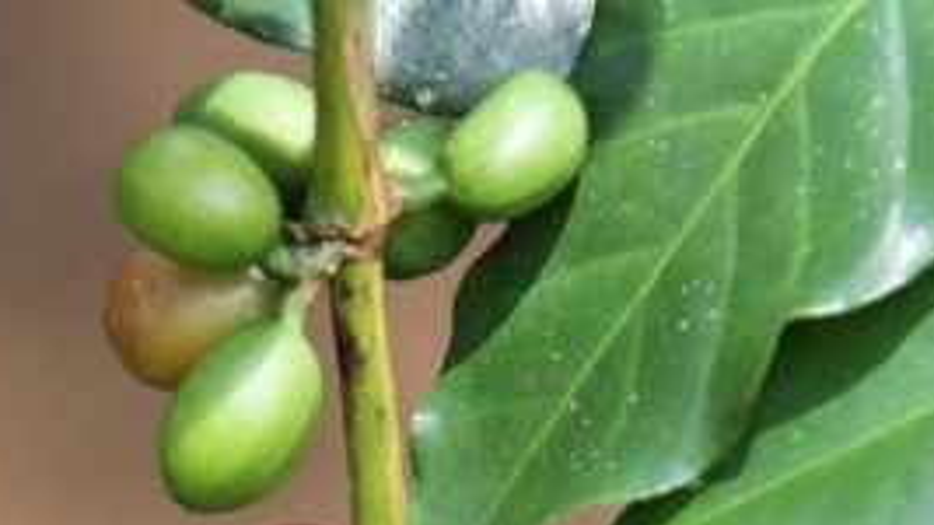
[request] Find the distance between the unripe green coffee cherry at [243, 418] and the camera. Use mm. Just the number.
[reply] 290
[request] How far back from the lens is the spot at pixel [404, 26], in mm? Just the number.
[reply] 301
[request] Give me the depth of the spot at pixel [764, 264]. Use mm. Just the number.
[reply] 287
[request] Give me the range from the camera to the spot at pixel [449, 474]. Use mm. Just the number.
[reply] 295
